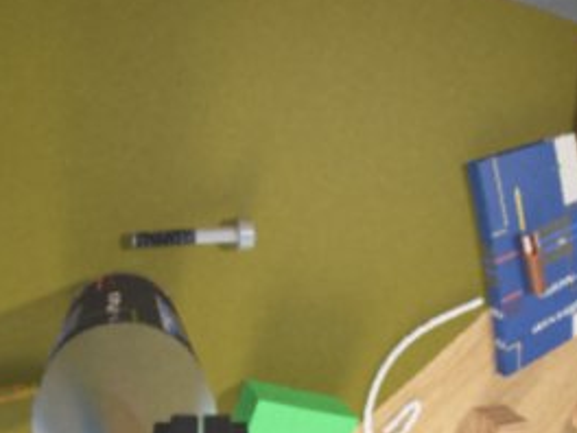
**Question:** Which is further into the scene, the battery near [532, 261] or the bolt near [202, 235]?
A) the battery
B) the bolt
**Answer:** A)

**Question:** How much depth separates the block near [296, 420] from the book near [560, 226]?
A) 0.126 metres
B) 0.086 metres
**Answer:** B)

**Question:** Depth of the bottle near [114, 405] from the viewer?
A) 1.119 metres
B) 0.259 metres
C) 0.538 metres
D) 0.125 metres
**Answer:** D)

